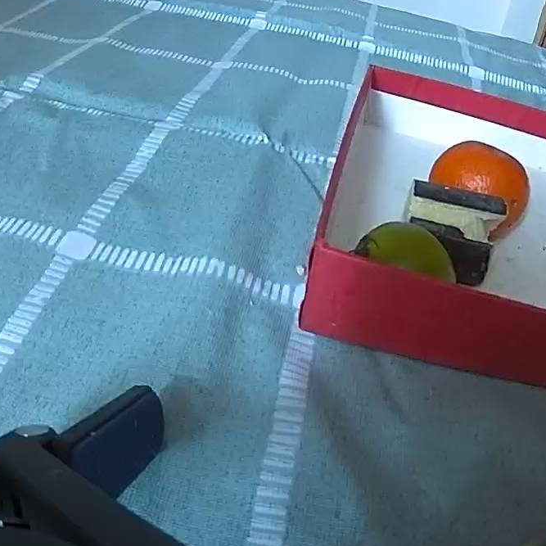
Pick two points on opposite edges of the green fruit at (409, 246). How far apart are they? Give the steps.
True span ~ 3.0 cm
Opposite edges: (365, 234), (450, 258)
Span in the image = sqrt((450 - 365)**2 + (258 - 234)**2) = 88 px
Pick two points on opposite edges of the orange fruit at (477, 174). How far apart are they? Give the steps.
True span ~ 4.1 cm
Opposite edges: (448, 147), (521, 215)
Span in the image = sqrt((521 - 448)**2 + (215 - 147)**2) = 100 px
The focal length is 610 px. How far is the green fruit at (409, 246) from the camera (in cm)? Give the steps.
Depth = focal length * true span / span in the image = 610 * 3.0 / 88 = 20.8 cm
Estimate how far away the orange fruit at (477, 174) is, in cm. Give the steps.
Depth = focal length * true span / span in the image = 610 * 4.1 / 100 = 25.0 cm
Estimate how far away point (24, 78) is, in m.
0.296
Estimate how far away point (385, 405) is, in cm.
17.9
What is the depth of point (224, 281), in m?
0.205
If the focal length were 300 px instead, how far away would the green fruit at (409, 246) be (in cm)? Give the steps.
Depth = focal length * true span / span in the image = 300 * 3.0 / 88 = 10.2 cm
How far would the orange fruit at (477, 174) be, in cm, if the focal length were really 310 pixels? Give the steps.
Depth = focal length * true span / span in the image = 310 * 4.1 / 100 = 12.7 cm
